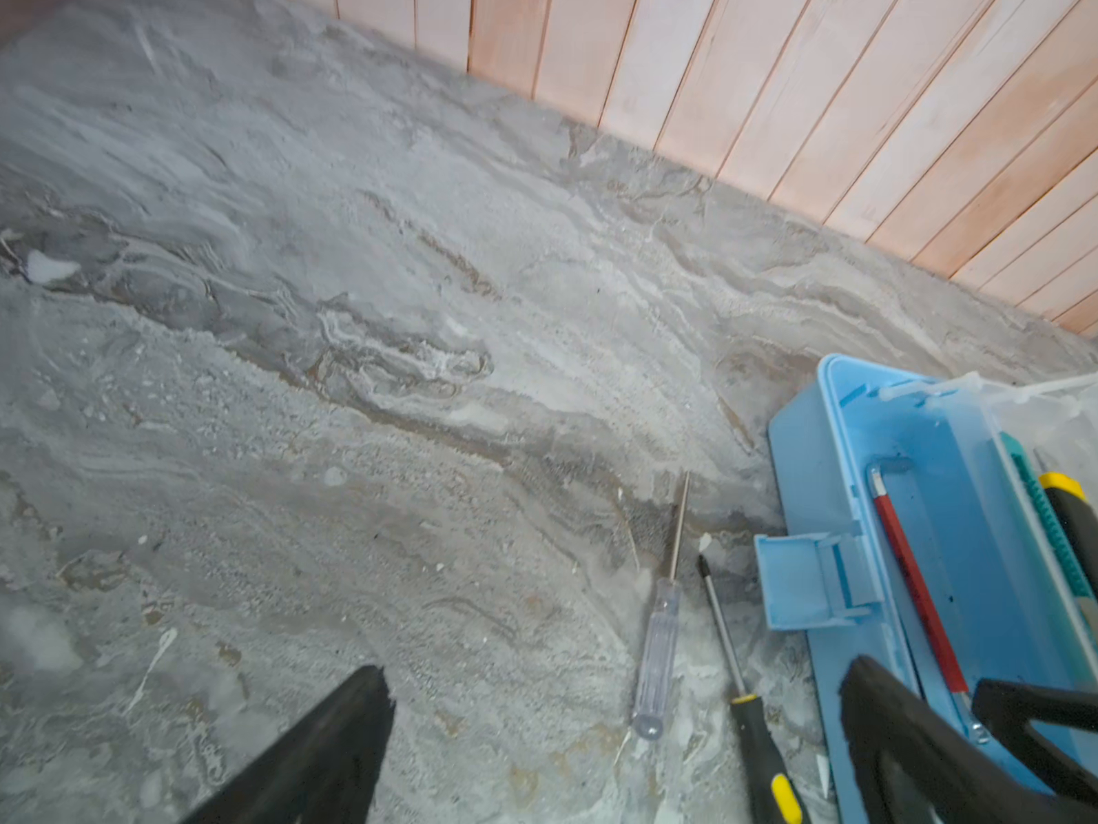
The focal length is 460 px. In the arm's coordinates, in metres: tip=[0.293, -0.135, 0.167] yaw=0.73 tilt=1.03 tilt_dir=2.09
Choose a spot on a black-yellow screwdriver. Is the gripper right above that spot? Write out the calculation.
Black-yellow screwdriver: at (776, 785)
Where the gripper would land: (503, 707)
Error right in the picture ≈ 0.135 m
Error up in the picture ≈ -0.032 m
Picture right, in the arm's axes = (cos(yaw), sin(yaw)) = (cos(0.73), sin(0.73)) = (0.745, 0.667)
Picture up, in the arm's axes = (-sin(yaw), cos(yaw)) = (-0.667, 0.745)
Move = error right × picture right + error up × picture up = 0.135 × (0.745, 0.667) + (-0.032) × (-0.667, 0.745) = (0.122, 0.066) m
Target = tip + move = (0.293, -0.135) + (0.122, 0.066) = (0.415, -0.069) m
Distance to move = √(0.122² + 0.066²) = 0.139 m
Lined up (within 0.02 m)? 0.139 ≥ 0.02, so no
